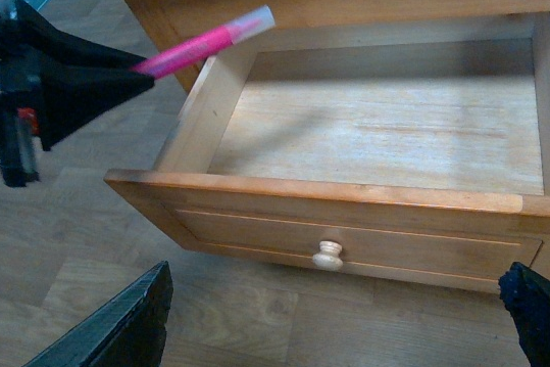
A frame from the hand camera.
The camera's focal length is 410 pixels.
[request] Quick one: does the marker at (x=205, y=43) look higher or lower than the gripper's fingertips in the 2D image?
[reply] higher
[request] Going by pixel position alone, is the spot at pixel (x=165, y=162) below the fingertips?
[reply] no
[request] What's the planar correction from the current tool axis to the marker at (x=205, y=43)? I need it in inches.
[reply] 3.0 left, then 0.4 up
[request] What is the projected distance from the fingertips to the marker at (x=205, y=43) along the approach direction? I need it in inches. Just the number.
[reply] 8.9
